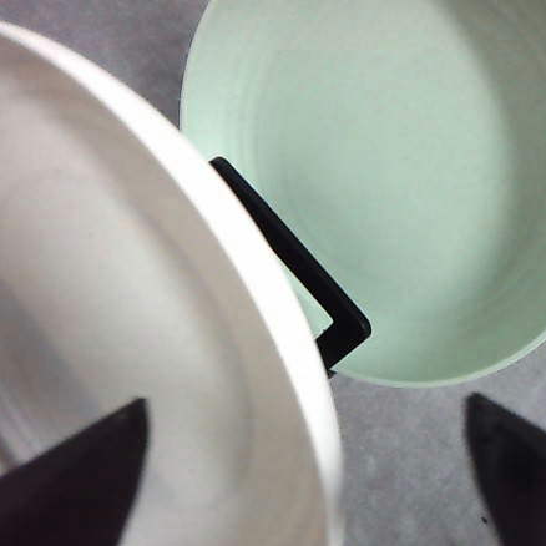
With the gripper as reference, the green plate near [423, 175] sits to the right.
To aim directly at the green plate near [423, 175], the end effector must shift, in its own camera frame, up.
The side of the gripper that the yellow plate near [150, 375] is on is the left.
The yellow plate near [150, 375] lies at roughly 16.0 cm from the camera.
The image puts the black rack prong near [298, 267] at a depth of 25.3 cm.
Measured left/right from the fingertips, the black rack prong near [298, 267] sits 0.4 cm left.
